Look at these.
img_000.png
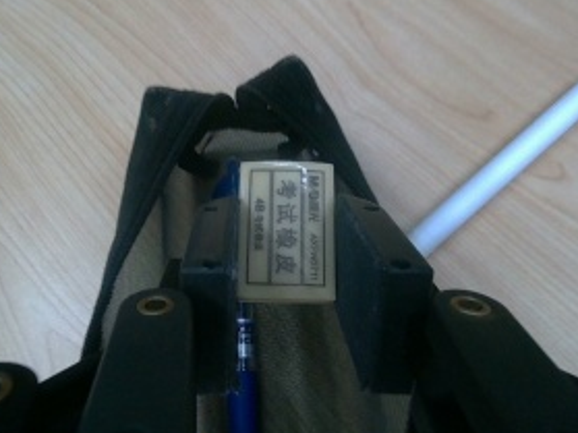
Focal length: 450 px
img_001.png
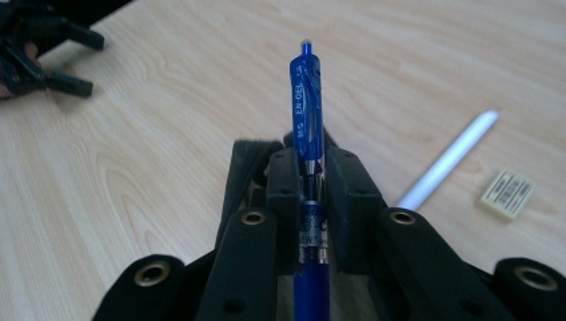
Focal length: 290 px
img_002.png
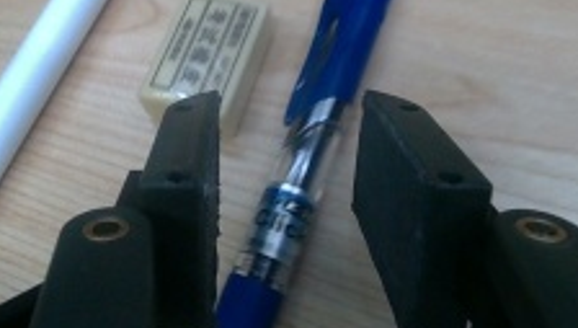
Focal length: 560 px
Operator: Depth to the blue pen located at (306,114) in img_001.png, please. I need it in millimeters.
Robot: Approximately 109 mm
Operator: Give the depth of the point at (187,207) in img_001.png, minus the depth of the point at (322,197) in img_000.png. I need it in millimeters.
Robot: 137 mm
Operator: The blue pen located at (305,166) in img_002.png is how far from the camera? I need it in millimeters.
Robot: Approximately 121 mm
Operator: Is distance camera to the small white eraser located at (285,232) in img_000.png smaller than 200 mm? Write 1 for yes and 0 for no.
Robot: 1
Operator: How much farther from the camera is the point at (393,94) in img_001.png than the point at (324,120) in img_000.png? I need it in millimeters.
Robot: 120 mm
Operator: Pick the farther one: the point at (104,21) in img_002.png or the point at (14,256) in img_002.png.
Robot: The point at (104,21) in img_002.png
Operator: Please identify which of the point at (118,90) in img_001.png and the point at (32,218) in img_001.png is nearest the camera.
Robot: The point at (32,218) in img_001.png
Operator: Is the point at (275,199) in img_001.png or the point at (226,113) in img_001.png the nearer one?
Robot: The point at (275,199) in img_001.png
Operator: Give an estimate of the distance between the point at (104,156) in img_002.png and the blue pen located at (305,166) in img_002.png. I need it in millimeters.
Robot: Approximately 50 mm
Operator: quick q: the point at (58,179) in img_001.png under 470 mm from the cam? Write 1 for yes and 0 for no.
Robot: 1
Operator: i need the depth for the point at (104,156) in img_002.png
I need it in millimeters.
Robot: Approximately 134 mm
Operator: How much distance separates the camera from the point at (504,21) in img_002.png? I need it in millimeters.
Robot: Approximately 142 mm
